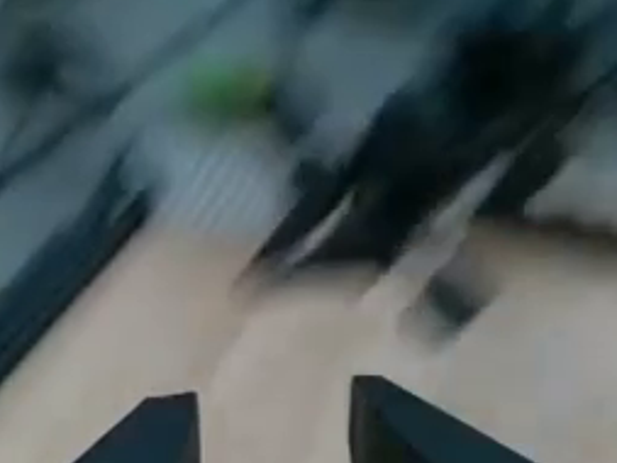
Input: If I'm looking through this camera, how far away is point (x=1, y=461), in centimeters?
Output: Roughly 52.7 cm.
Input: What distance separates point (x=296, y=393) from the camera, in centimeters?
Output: Close to 61.2 cm.
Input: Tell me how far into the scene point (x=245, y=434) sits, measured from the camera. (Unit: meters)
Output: Depth: 0.572 m.
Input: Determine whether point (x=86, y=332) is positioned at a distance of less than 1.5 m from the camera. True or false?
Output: true
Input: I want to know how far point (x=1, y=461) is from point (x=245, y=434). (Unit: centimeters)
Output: I'd say 17.6 cm.
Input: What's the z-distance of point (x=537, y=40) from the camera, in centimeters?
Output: Its depth is about 50.0 cm.
